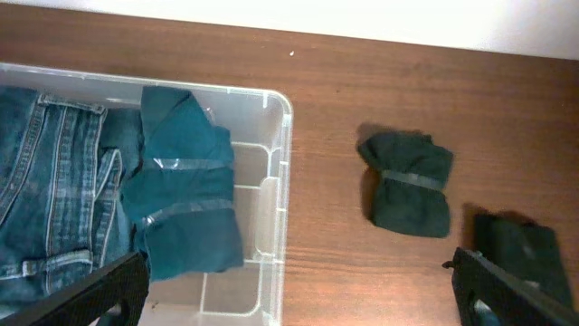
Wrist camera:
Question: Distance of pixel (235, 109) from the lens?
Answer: About 0.377 m.

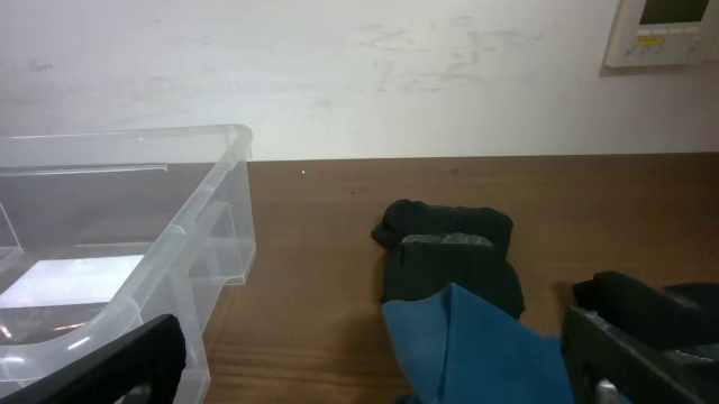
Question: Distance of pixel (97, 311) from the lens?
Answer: About 0.333 m.

